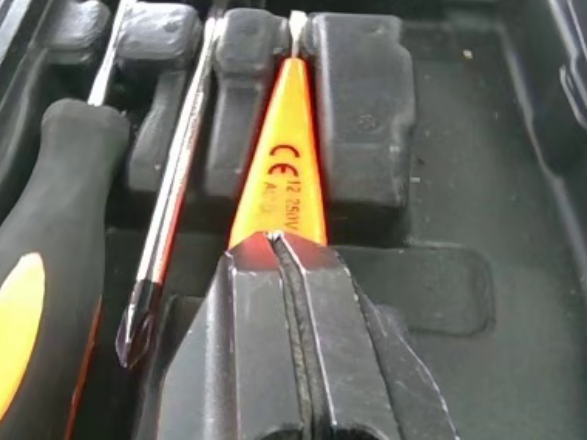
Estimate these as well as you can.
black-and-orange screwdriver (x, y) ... column 17, row 375
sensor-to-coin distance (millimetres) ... no coin in view
